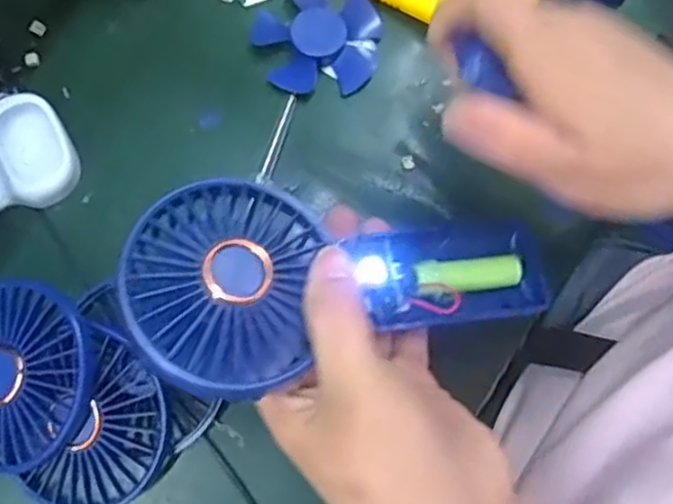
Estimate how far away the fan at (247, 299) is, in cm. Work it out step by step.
Edge pixels: (138, 349), (524, 233)
Physical size ~ 17.1 cm
Apparent size = sqrt((524 - 138)**2 + (349 - 233)**2) = 403 px
Focal length ~ 720 px
Distance = focal length * physical size / apparent size = 720 * 17.1 / 403 = 30.6 cm
